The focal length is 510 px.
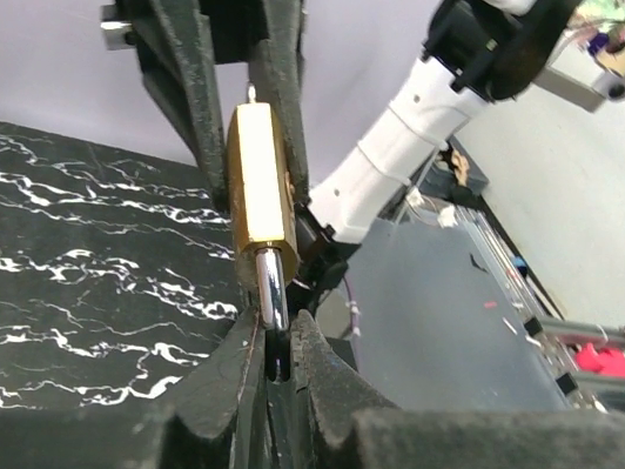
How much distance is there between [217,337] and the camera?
1.846 feet

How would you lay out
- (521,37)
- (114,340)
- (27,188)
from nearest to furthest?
(521,37) → (114,340) → (27,188)

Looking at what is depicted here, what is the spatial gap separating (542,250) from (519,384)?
204.7 cm

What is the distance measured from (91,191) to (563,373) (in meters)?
0.747

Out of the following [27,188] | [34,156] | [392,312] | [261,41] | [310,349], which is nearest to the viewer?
[310,349]

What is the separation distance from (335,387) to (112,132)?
28.06 inches

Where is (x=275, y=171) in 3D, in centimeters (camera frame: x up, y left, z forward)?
(1.6, 0.9, 12.6)

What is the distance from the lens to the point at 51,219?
573 mm

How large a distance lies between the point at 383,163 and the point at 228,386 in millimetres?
440

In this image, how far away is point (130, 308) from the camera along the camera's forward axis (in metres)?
0.536

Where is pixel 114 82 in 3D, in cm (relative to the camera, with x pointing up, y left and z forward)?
(20.4, 26.8, 67.8)

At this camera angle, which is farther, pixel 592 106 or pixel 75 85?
pixel 592 106

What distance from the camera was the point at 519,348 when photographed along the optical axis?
82.1cm

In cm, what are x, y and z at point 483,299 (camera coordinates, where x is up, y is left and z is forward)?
(-11.1, -29.0, 87.7)

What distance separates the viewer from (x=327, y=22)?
0.706 metres

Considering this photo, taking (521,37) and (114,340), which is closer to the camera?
(521,37)

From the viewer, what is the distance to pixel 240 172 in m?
0.127

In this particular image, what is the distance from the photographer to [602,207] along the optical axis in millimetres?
2370

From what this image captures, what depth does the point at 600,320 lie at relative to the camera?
2.286 meters

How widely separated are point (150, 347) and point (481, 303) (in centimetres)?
56.6

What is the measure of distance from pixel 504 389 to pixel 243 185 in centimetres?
70.9

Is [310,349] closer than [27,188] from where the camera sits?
Yes

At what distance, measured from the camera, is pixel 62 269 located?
531 mm
